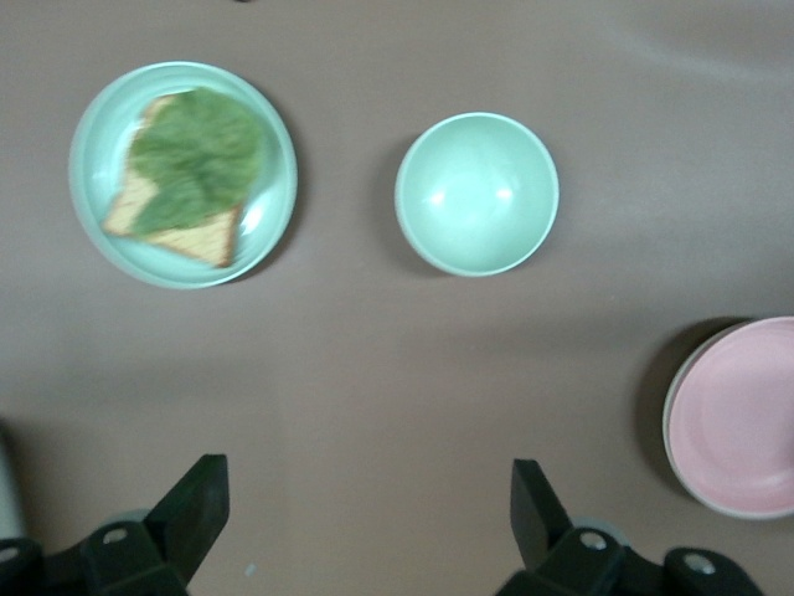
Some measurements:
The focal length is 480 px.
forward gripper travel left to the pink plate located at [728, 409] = 294 millimetres.
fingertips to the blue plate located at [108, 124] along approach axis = 285 millimetres.
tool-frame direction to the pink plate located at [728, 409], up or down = Down.
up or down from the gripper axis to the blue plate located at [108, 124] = Up.
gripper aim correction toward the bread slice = Left 163 millimetres and up 93 millimetres.
